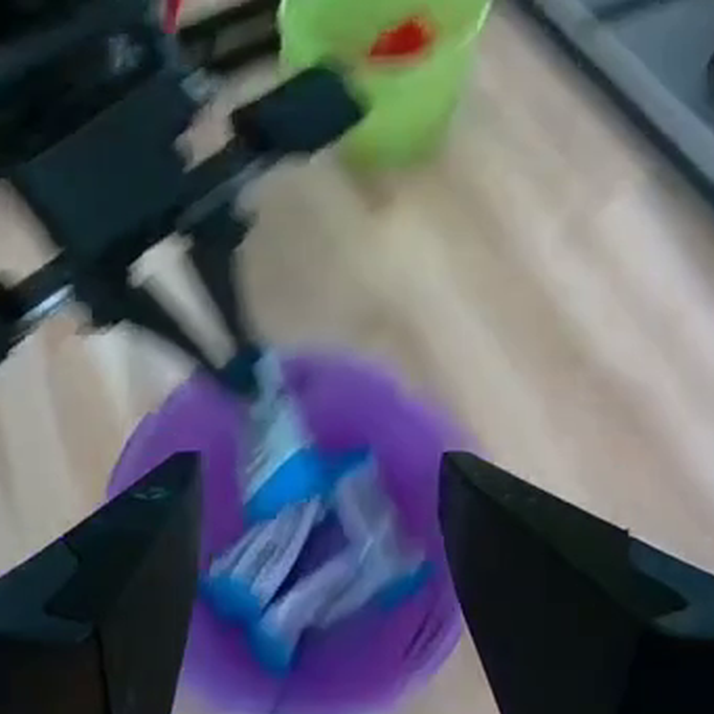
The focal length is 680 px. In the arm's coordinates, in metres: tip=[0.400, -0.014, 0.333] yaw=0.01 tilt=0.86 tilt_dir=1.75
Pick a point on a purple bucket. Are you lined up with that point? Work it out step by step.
Purple bucket: at (367, 658)
Going straight down, the gripper lands at: (400, 653)
Gap right in the image ≈ -0.019 m
Gap up in the image ≈ 0.001 m
Image right, in the arm's axes = (cos(yaw), sin(yaw)) = (cos(0.01), sin(0.01)) = (1.000, 0.010)
Image up, in the arm's axes = (-sin(yaw), cos(yaw)) = (-0.010, 1.000)
Move = gap right · image right + gap up · image up = -0.019 · (1.000, 0.010) + 0.001 · (-0.010, 1.000) = (-0.019, 0.001) m
New position = tip + move = (0.400, -0.014) + (-0.019, 0.001) = (0.381, -0.013) m
Length of the move = √((-0.019)² + 0.001²) = 0.019 m
Lined up (within 0.02 m)? 0.019 < 0.02, so yes
